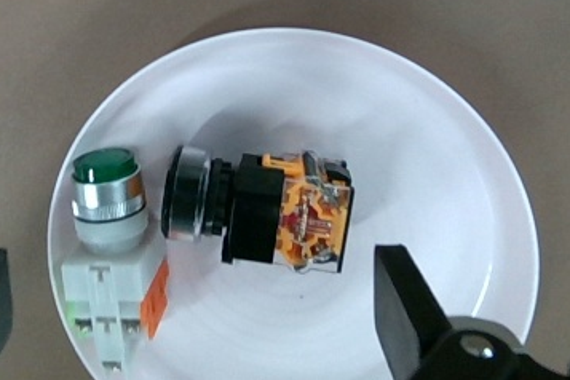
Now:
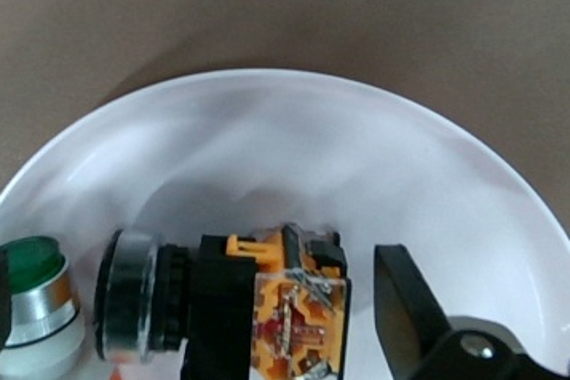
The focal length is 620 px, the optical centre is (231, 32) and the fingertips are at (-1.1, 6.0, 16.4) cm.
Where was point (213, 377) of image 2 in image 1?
[246, 254]
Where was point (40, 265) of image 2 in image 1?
[120, 166]
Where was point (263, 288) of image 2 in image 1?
[289, 189]
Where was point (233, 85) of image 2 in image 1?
[272, 40]
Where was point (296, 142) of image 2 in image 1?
[319, 89]
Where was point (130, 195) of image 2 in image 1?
[190, 121]
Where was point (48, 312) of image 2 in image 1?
[125, 199]
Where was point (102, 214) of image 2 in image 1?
[167, 134]
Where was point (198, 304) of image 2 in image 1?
[241, 198]
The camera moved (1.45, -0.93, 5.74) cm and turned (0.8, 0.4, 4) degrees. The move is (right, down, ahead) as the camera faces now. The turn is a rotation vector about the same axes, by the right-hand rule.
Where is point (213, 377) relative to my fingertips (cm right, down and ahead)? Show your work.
Match in image 1: (246, 254)
Lens distortion: small
Without the rotation = (246, 254) rotated by (-0.8, -0.4, -4) degrees = (258, 262)
Shift in y = 262 - 377 = -115 px
Pixels from centre = 262 - 32 = 230 px
Depth = (focal length · move down - pixels from centre · move ahead) / shift = (620 · (-0.93) - 230 · 5.74) / (-115) = (-576.6 - 1320.2) / (-115) = -1896.8 / (-115) = 16.5 cm
Right of the camera = (x - centre x) · depth / focal length = (213 - 231) · 16.5 / 620 = -0.5 cm
Down from the camera = (y - centre y) · depth / focal length = (377 - 32) · 16.5 / 620 = 9.2 cm
From the fingertips = (right, down, depth) - fingertips = (-0.5, 9.2, 16.5) - (-1.1, 6.0, 16.4) = (0.6, 3.2, 0.1) cm
Between the fingers? no
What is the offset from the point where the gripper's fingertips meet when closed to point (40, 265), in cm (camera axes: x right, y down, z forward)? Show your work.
Match in image 1: (120, 166)
Lens distortion: small
Without the rotation = (120, 166) rotated by (-0.8, -0.4, -4) degrees = (125, 183)
Shift in x = 125 - 40 = 85 px
Pixels from centre = 125 - 231 = -106 px
Depth = (focal length · move right - pixels from centre · move ahead) / shift = (620 · 1.45 - (-106) · 5.74) / 85 = (899 - (-608.44)) / 85 = 1507.44 / 85 = 17.7 cm
Right of the camera = (x - centre x) · depth / focal length = (40 - 231) · 17.7 / 620 = -5.5 cm
Down from the camera = (y - centre y) · depth / focal length = (265 - 32) · 17.7 / 620 = 6.7 cm
From the fingertips = (right, down, depth) - fingertips = (-5.5, 6.7, 17.7) - (-1.1, 6.0, 16.4) = (-4.4, 0.7, 1.3) cm
Between the fingers? maybe
